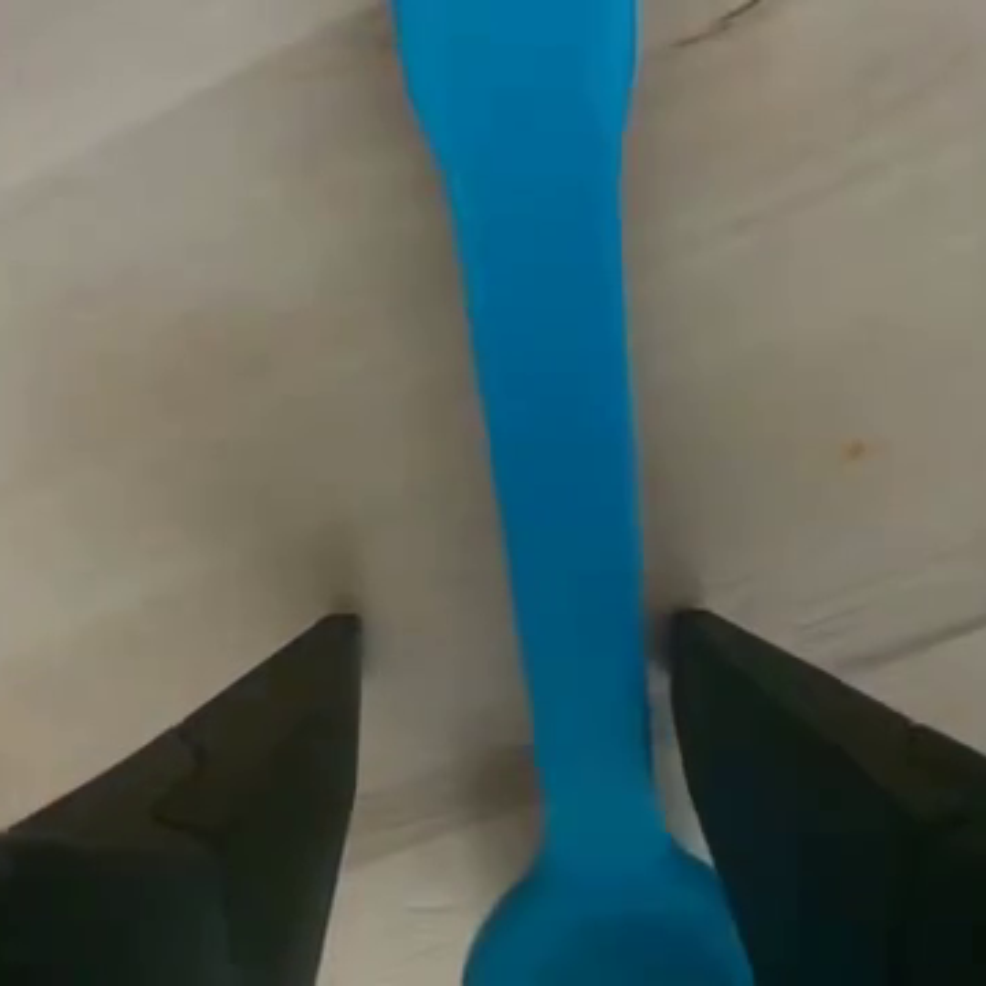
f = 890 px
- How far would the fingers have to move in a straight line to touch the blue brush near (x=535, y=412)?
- Around 34 millimeters.
